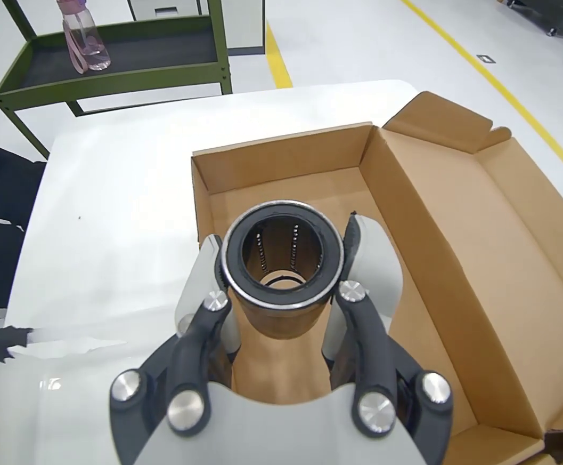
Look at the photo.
How far is point x=304, y=29 from the brown cardboard box at pixel x=279, y=150?
Best guess: 1.91 metres.
From where the camera is, is the brown cardboard box at pixel x=279, y=150 the more distant one compared to point x=510, y=9? Return a boolean.
False
what depth is point x=539, y=22 at
Maybe 1.85 metres.
Which one is farther, camera-wise: point x=505, y=347 or point x=304, y=29?
The farther one is point x=304, y=29.
Give me the depth of point x=221, y=168.
It's roughly 0.29 metres from the lens.
Could you estimate how far point x=63, y=120 is from the camera?
Depth: 1.23 metres.
